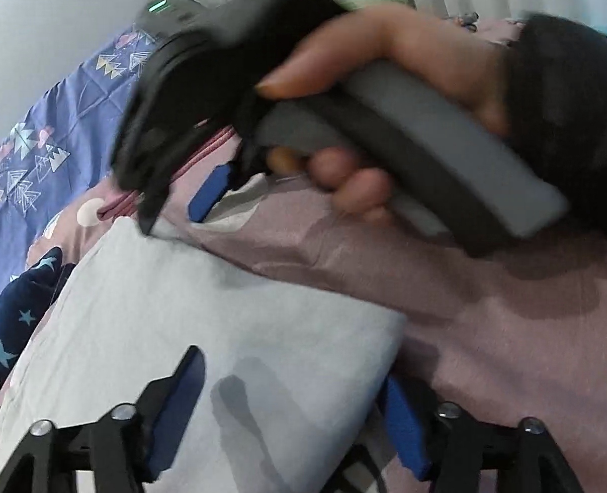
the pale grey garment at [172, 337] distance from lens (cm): 15
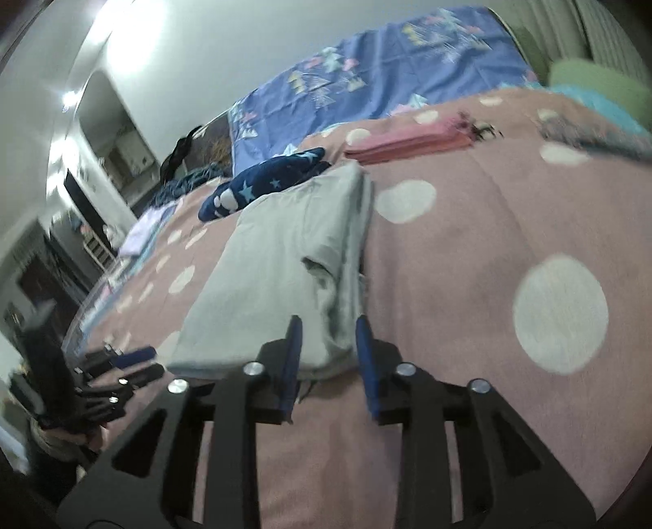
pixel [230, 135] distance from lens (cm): 118
